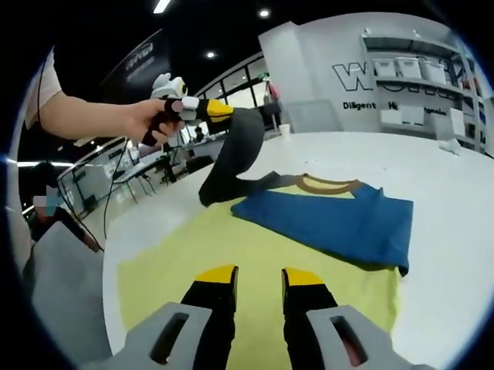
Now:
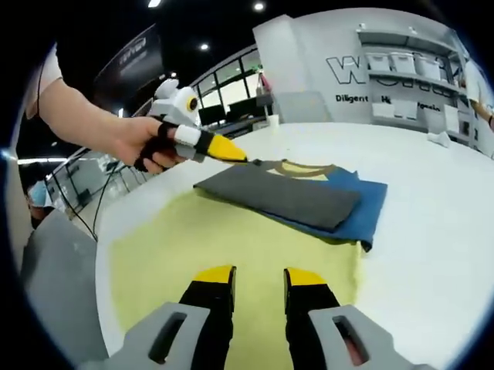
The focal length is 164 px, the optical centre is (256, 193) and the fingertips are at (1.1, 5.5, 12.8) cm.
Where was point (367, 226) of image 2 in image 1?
[400, 248]
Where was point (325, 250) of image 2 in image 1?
[362, 278]
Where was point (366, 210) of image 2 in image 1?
[396, 230]
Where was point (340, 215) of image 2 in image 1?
[371, 237]
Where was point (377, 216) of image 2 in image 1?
[409, 237]
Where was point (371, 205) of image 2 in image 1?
[401, 225]
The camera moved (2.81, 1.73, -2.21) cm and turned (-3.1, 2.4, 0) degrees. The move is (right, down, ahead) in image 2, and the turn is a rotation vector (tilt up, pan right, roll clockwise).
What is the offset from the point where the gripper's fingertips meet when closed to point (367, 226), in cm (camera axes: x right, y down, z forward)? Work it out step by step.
In image 1: (400, 248)
Lens distortion: too large to triangulate
Depth ~ 14.9 cm
Right of the camera ~ 12.3 cm
Down from the camera ~ 3.7 cm
From the fingertips = (right, down, depth) - fingertips = (12.3, 3.7, 14.9) - (1.1, 5.5, 12.8) = (11.2, -1.8, 2.1) cm
Between the fingers? no
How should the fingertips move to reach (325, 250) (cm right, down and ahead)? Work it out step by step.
In image 1: (362, 278)
Lens distortion: too large to triangulate
Depth ~ 15.1 cm
Right of the camera ~ 7.1 cm
Down from the camera ~ 6.0 cm
From the fingertips = (right, down, depth) - fingertips = (7.1, 6.0, 15.1) - (1.1, 5.5, 12.8) = (6.0, 0.5, 2.3) cm
Between the fingers? no
